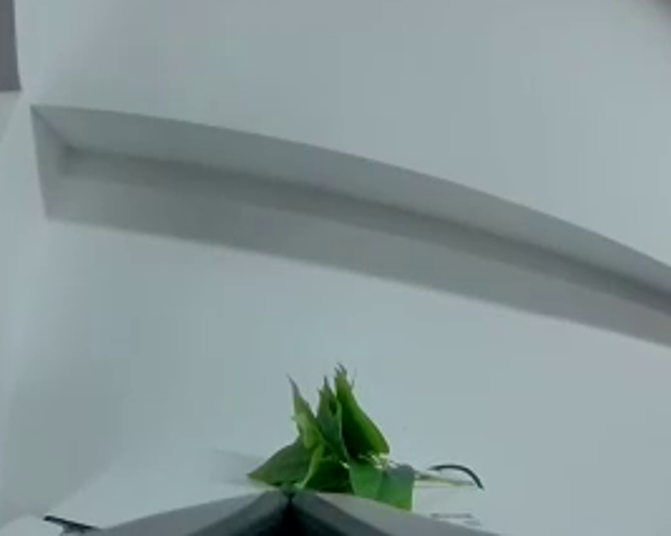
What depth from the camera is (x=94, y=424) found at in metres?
0.537

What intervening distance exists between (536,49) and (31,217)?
1.083m

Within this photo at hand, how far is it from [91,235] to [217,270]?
0.247 m

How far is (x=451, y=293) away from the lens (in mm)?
768

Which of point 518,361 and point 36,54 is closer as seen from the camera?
point 36,54

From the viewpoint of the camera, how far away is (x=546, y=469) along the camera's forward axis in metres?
0.743

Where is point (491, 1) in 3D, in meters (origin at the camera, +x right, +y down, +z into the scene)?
(0.366, -0.614, 0.774)

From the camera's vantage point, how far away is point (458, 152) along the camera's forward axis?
2.100 ft

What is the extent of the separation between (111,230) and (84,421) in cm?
35.0

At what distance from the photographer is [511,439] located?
73.3cm

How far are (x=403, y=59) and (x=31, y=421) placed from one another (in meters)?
0.928

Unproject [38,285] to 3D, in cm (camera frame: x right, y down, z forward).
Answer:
(-53.3, 2.0, 56.5)

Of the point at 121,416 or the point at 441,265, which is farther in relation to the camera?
the point at 441,265

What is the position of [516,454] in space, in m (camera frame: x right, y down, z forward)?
(0.400, 0.390, 0.729)

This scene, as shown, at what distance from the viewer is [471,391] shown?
0.732 metres

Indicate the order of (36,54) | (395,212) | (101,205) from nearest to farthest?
1. (36,54)
2. (101,205)
3. (395,212)

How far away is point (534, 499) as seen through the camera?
719mm

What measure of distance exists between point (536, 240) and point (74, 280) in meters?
0.938

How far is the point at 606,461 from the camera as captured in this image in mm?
795

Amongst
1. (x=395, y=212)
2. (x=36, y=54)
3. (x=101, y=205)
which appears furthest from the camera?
(x=395, y=212)

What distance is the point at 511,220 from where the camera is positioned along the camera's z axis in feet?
2.403

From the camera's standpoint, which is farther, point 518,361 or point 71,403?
point 518,361

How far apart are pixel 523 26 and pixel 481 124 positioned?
1.196 feet
